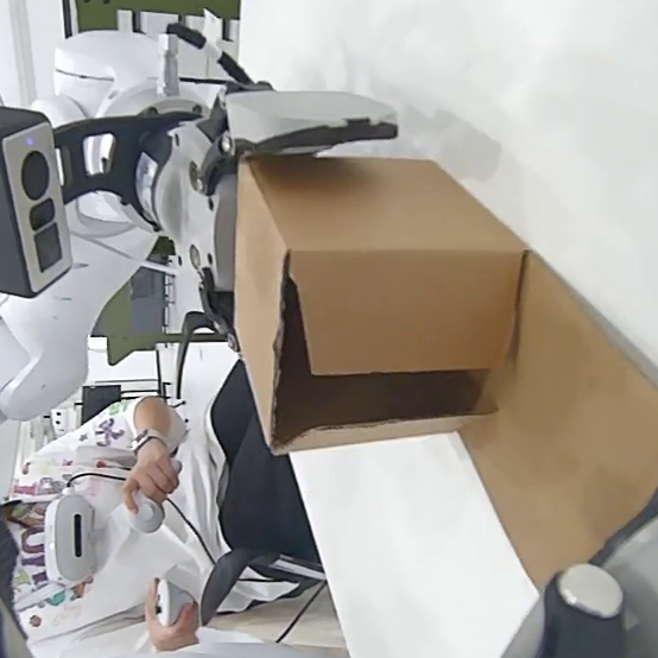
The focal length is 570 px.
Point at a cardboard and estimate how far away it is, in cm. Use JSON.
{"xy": [387, 302], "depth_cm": 16.9}
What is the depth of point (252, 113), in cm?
20.1
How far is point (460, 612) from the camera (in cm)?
24.8
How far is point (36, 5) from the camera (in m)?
5.465
